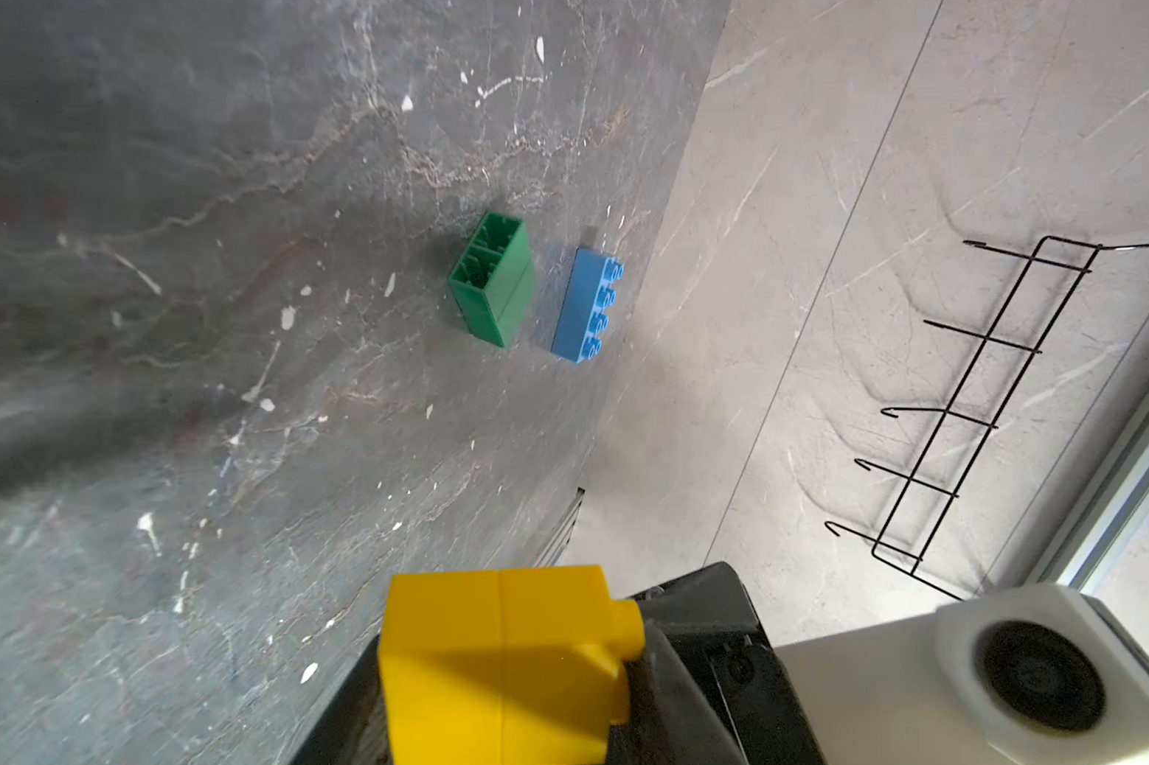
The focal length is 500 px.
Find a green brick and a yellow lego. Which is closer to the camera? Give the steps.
Green brick: at (493, 279), depth ≈ 17.1 cm
Yellow lego: at (502, 673), depth ≈ 8.2 cm
Compare the depths: 8.2 < 17.1
Closer to the camera: yellow lego
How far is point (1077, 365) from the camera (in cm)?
46.2
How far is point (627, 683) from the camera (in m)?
0.084
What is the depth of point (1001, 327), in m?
0.480
